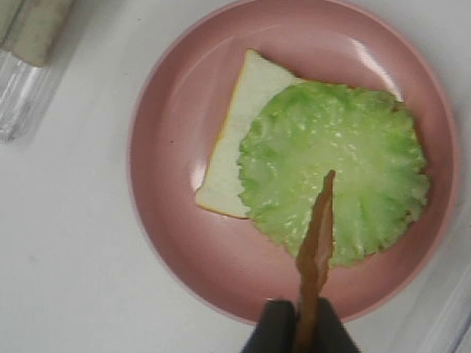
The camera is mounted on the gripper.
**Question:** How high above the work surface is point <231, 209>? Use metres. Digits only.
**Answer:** 0.026

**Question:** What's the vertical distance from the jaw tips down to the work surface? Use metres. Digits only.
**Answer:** 0.229

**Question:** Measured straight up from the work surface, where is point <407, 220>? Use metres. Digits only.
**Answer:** 0.026

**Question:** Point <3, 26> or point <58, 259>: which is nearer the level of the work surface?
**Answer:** point <58, 259>

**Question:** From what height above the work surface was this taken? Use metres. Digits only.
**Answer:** 0.349

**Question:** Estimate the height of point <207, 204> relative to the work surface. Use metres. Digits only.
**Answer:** 0.026

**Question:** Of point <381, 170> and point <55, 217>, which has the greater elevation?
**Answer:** point <381, 170>

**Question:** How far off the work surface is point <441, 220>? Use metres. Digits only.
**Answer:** 0.027

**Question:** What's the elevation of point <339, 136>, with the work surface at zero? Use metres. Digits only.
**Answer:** 0.029

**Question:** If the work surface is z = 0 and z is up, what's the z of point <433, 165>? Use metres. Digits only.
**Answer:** 0.018

